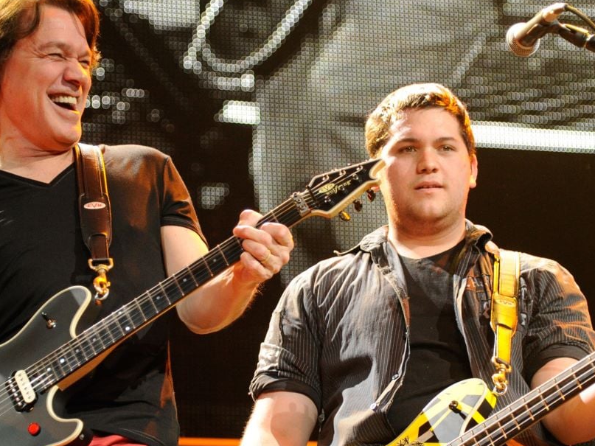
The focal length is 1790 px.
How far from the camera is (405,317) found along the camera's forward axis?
595 centimetres

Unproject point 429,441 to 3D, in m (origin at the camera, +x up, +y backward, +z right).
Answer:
(-0.65, -5.34, 0.39)

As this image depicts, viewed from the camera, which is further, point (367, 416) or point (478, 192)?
point (478, 192)

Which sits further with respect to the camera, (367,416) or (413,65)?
(413,65)

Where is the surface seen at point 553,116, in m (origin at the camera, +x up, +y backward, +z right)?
(0.50, -8.43, 1.20)

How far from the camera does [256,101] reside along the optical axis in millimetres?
7961

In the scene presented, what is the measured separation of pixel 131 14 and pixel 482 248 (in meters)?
2.38

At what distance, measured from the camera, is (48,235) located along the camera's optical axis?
507 cm

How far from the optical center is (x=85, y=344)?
468 cm

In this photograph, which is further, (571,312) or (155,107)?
(155,107)

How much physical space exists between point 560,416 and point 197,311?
131cm

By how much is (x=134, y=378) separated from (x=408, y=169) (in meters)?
1.91

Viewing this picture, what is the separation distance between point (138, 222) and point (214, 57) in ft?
9.31

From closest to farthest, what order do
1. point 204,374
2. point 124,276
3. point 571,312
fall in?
1. point 124,276
2. point 571,312
3. point 204,374

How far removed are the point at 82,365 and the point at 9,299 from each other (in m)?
0.47

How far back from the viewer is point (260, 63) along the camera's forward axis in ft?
26.3

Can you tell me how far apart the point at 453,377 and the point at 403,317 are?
0.30m

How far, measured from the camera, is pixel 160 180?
5.44m

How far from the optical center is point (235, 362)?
24.9 feet

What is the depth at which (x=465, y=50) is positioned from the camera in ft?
27.6

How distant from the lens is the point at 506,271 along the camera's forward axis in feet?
20.0

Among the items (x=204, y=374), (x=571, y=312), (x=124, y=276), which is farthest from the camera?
(x=204, y=374)

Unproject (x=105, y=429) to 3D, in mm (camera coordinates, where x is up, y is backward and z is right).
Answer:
(-524, -4547, -488)
